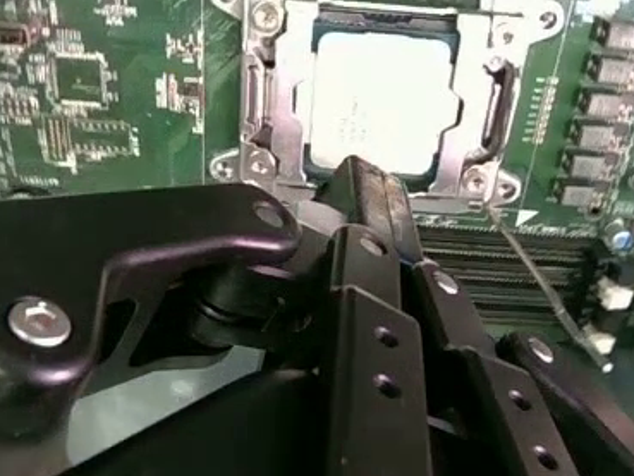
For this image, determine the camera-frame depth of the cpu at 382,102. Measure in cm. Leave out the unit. 20.5
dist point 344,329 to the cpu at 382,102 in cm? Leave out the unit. 12.5
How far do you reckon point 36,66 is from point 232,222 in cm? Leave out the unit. 13.5
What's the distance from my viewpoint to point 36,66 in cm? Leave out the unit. 20.9
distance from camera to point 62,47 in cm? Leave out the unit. 20.6
